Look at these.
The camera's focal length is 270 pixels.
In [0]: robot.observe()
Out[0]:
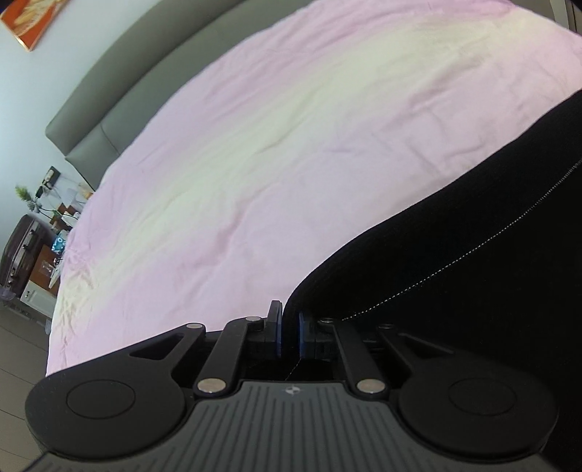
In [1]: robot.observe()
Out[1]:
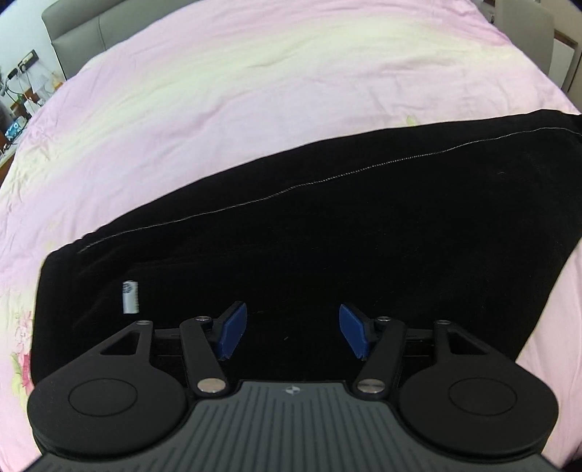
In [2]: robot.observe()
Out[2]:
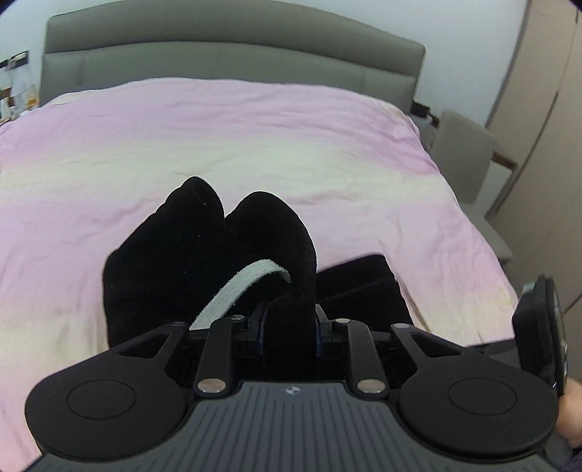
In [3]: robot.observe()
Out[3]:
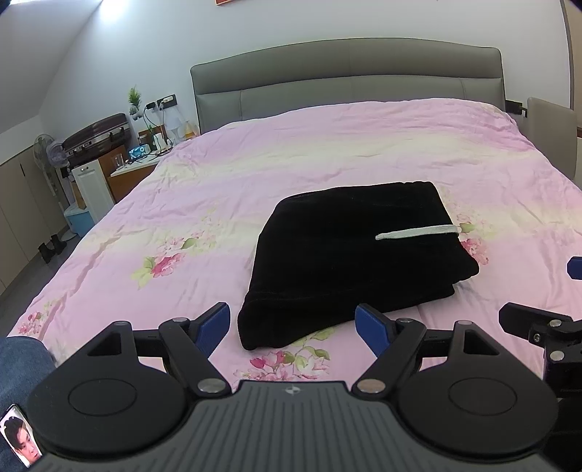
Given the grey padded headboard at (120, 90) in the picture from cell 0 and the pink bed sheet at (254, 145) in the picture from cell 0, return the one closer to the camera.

The pink bed sheet

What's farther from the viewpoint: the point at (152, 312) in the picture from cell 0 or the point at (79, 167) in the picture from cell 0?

The point at (79, 167) in the picture from cell 0

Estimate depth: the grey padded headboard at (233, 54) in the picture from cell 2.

34.7 inches

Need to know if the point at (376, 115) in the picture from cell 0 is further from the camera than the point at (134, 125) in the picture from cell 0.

No

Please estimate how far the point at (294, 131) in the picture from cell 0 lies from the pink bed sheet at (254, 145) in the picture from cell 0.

2.9 inches

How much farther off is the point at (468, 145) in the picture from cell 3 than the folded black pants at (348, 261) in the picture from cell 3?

16.4 inches

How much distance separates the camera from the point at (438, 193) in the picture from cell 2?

27.4 inches

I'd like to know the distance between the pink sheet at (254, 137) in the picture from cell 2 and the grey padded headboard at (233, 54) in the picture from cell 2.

22.2 inches

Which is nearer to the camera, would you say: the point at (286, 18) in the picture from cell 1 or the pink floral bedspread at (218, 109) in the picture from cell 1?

The pink floral bedspread at (218, 109) in the picture from cell 1

